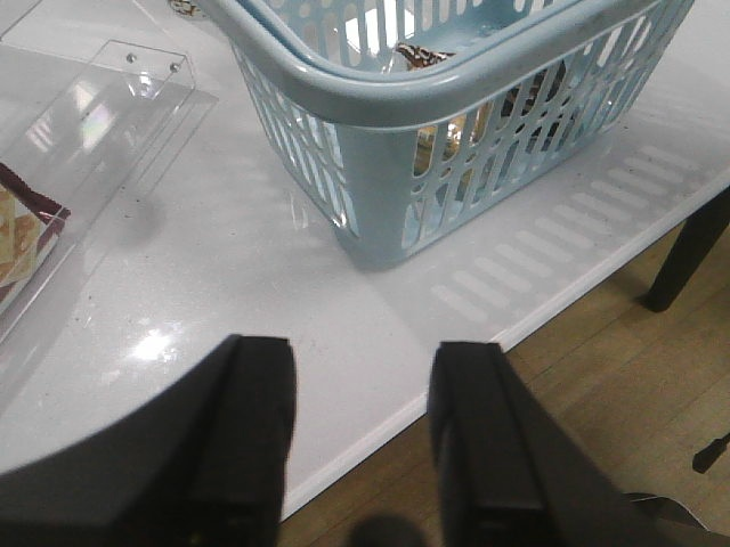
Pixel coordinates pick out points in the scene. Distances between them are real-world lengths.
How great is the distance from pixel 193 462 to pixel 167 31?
561 millimetres

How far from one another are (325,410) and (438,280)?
0.116 metres

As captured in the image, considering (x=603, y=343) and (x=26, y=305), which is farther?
(x=603, y=343)

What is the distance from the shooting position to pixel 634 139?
0.448 m

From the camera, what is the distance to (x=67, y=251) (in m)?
0.407

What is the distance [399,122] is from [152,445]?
176 mm

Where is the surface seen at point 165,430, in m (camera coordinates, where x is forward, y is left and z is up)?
(0.079, 0.028, -0.026)

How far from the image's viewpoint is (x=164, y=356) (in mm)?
359

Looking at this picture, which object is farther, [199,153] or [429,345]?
[199,153]

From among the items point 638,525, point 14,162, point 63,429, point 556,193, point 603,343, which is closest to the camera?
point 638,525

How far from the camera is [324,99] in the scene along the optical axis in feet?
0.743

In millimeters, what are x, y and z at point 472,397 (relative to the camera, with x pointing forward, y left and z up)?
(94, -18, -25)

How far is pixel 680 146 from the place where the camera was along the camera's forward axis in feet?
1.452

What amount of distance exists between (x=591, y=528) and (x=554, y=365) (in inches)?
46.05

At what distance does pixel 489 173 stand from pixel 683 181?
0.552 ft

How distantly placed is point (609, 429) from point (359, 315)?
0.906 m

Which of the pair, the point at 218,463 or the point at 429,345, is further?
the point at 429,345

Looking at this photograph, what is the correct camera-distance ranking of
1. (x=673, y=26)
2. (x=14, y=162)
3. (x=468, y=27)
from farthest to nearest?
1. (x=468, y=27)
2. (x=14, y=162)
3. (x=673, y=26)

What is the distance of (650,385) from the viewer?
1.125m

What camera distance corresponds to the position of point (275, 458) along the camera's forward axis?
81mm

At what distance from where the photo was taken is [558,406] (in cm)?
111.1

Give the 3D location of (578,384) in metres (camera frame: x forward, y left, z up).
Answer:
(1.134, -0.429, -0.275)

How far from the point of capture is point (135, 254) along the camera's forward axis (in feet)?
1.329
